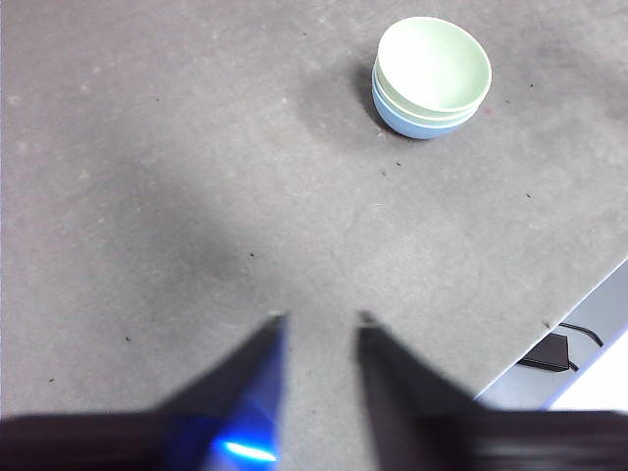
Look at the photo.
Q1. Which of these is closer to the viewer: the surface at (254, 341) or the surface at (478, 202)?
A1. the surface at (254, 341)

Q2. I want to know how far the surface at (105, 119) is from the camera.
A2. 21.7 in

Q3. Give me the range from the camera to the surface at (334, 145).
A3. 22.5 in

Q4. I need to know which is nearer the camera, the surface at (127, 282) or the surface at (336, 75).
A4. the surface at (127, 282)

Q5. I'd like the distance from the camera to the surface at (378, 83).
A5. 21.7 in

Q6. I need the actual distance from the surface at (254, 341) to the surface at (127, 282), not the on-screen one.
A6. 16.0 in

Q7. what's the real distance the surface at (378, 83) to the surface at (334, 145)
A7. 3.6 in

Q8. Give an estimate of the distance between the surface at (478, 202) and the surface at (105, 119).
A8. 18.6 in

